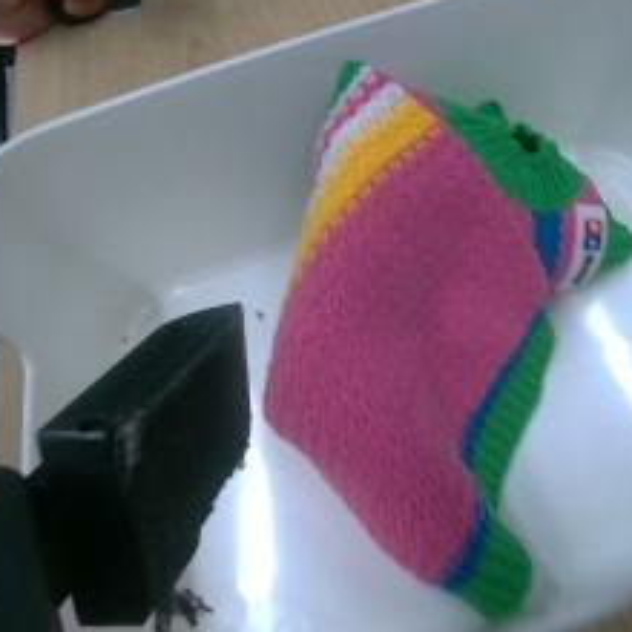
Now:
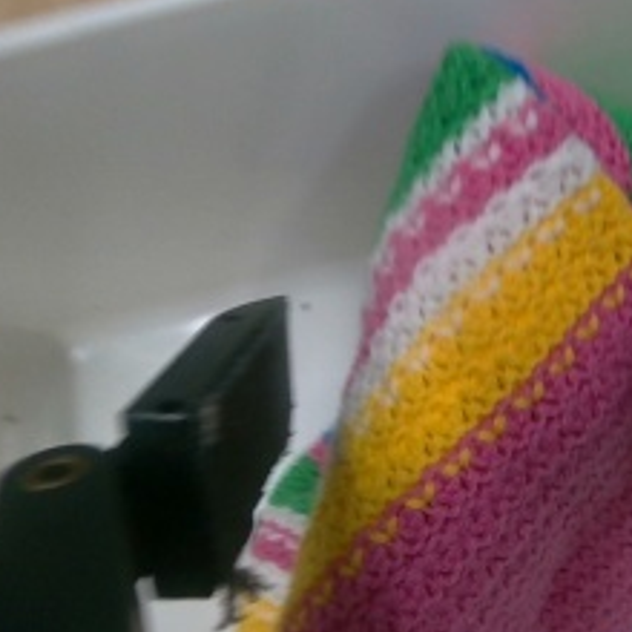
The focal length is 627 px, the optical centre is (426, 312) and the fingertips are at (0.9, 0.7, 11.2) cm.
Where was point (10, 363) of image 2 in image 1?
[122, 297]
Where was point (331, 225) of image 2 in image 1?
[305, 201]
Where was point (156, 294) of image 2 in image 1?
[204, 252]
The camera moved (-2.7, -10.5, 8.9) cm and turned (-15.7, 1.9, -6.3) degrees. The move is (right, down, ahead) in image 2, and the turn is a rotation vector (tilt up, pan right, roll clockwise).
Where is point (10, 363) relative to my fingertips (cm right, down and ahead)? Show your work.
In image 1: (122, 297)
Lens distortion: small
With the camera's turn undone = (122, 297) rotated by (15.7, -1.9, 6.3) degrees = (92, 80)
Disparity in y = 80 - 363 = -283 px
Pixels from centre = 80 - 312 = -232 px
Depth = (focal length * move down - pixels from centre * move ahead) / disparity = (627 * (-10.5) - (-232) * 8.9) / (-283) = (-6583.5 - (-2064.8)) / (-283) = -4518.7 / (-283) = 16.0 cm
Right of the camera ~ -10.8 cm
Down from the camera ~ 1.3 cm
Offset = (right, down, depth) - fingertips = (-10.8, 1.3, 16.0) - (0.9, 0.7, 11.2) = (-11.7, 0.6, 4.8) cm
Would the fingertips close on that exact spot? no
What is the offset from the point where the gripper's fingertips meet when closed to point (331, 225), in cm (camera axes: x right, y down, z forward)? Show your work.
In image 1: (305, 201)
Lens distortion: small
With the camera's turn undone = (305, 201) rotated by (15.7, -1.9, 6.3) degrees = (295, -7)
Disparity in y = -7 - 225 = -232 px
Pixels from centre = -7 - 312 = -319 px
Depth = (focal length * move down - pixels from centre * move ahead) / disparity = (627 * (-10.5) - (-319) * 8.9) / (-232) = (-6583.5 - (-2839.1)) / (-232) = -3744.4 / (-232) = 16.1 cm
Right of the camera = (x - centre x) * depth / focal length = (331 - 426) * 16.1 / 627 = -2.4 cm
Down from the camera = (y - centre y) * depth / focal length = (225 - 312) * 16.1 / 627 = -2.2 cm
Offset = (right, down, depth) - fingertips = (-2.4, -2.2, 16.1) - (0.9, 0.7, 11.2) = (-3.3, -2.9, 4.9) cm
Would the fingertips close on that exact spot? no
